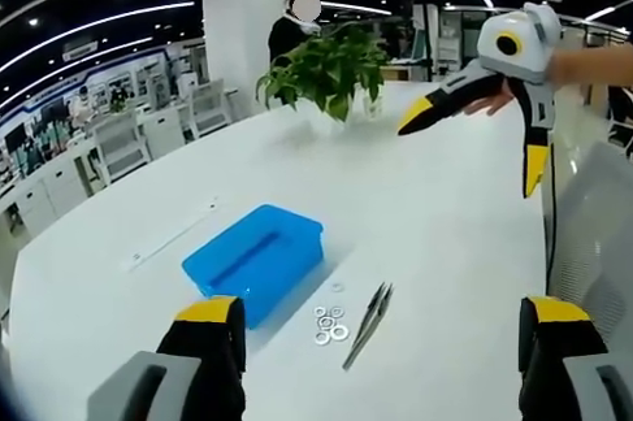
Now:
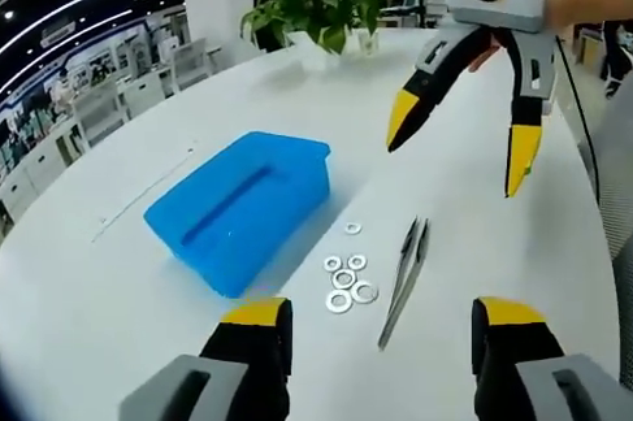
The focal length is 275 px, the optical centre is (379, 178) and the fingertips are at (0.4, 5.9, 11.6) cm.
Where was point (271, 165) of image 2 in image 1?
[279, 231]
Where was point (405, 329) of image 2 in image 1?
[365, 360]
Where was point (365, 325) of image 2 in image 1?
[337, 355]
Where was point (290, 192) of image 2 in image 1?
[292, 256]
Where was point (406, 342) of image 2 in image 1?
[362, 368]
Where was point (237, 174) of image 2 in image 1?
[253, 236]
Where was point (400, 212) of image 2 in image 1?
[375, 275]
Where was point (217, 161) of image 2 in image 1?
[238, 227]
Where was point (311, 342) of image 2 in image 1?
[297, 368]
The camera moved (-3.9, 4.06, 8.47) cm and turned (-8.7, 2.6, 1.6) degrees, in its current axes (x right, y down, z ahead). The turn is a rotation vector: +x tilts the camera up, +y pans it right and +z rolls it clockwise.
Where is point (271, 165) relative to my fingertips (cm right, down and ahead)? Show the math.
Same point in image 1: (279, 231)
Lens distortion: too large to triangulate
Depth by eye ≈ 31.4 cm
Right of the camera ≈ -13.2 cm
Down from the camera ≈ -1.6 cm
From the fingertips = (right, down, depth) - fingertips = (-13.2, -1.6, 31.4) - (0.4, 5.9, 11.6) = (-13.6, -7.5, 19.8) cm
If I closed now, would that point be between the fingertips? no
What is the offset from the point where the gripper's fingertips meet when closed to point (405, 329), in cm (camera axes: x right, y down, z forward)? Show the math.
Same point in image 1: (365, 360)
Lens distortion: too large to triangulate
Depth by eye ≈ 16.2 cm
Right of the camera ≈ 1.7 cm
Down from the camera ≈ 10.0 cm
From the fingertips = (right, down, depth) - fingertips = (1.7, 10.0, 16.2) - (0.4, 5.9, 11.6) = (1.3, 4.1, 4.6) cm
If I closed now, would that point be between the fingertips? no
